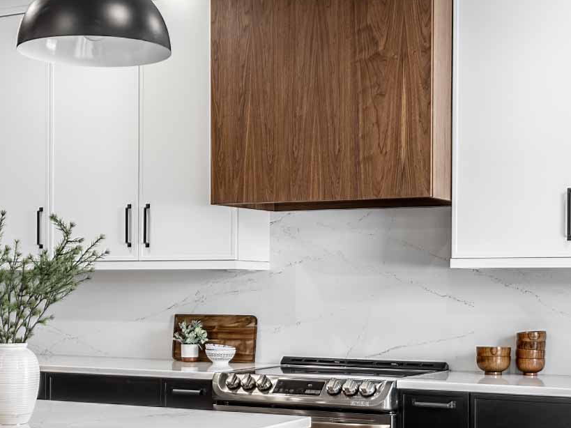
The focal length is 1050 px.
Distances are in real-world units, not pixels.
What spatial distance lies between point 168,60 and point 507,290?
178 centimetres

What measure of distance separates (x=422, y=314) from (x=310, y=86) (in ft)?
3.56

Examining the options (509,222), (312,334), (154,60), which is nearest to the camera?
(154,60)

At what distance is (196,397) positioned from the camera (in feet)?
14.0

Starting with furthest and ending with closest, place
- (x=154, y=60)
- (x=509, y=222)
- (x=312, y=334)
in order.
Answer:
(x=312, y=334) → (x=509, y=222) → (x=154, y=60)

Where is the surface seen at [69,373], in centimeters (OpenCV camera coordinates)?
(-94, 70, 453)

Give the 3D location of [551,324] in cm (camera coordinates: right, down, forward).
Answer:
(106, 44, 421)

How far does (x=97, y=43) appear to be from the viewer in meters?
2.84

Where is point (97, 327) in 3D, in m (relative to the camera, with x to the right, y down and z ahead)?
(-0.94, 0.57, 5.20)

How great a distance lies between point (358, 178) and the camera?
13.4 feet

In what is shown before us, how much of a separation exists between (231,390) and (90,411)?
135cm

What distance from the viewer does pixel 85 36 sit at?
263cm

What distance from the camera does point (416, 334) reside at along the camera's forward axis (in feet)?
14.6

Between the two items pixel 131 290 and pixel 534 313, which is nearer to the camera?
pixel 534 313

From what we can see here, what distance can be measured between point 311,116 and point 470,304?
1.03 meters

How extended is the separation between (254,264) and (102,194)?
0.78 meters

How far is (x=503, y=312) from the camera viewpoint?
430 centimetres

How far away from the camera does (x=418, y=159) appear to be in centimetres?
395

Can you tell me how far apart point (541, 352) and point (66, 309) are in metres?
2.42

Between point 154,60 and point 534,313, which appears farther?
point 534,313

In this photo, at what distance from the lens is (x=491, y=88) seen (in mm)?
4036

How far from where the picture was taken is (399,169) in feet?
13.1

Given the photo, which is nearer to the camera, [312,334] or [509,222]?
[509,222]
